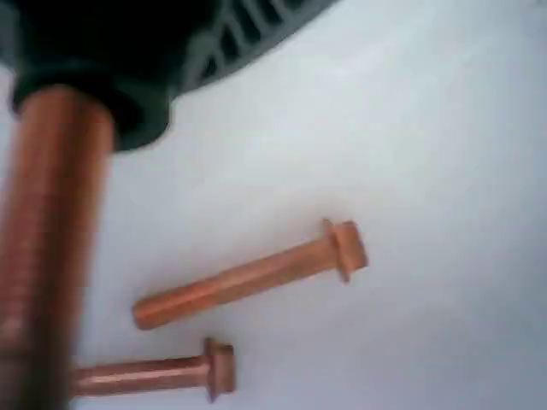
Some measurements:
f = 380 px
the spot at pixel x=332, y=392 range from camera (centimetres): 18.4
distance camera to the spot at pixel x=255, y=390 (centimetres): 18.6
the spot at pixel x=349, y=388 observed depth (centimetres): 18.4
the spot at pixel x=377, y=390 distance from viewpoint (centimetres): 18.3
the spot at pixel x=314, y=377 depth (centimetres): 18.7
